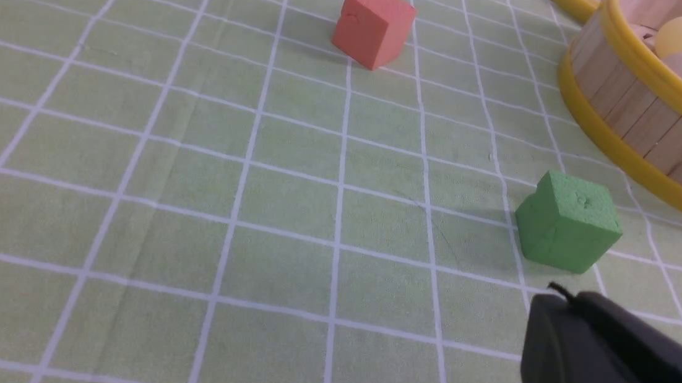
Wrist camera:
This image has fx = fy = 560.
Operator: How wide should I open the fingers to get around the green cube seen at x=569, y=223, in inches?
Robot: 2.0 in
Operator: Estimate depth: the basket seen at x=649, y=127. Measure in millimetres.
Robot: 357 mm
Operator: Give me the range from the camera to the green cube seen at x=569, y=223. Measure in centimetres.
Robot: 26.9 cm
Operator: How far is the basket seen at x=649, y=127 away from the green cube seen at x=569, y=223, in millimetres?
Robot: 135 mm
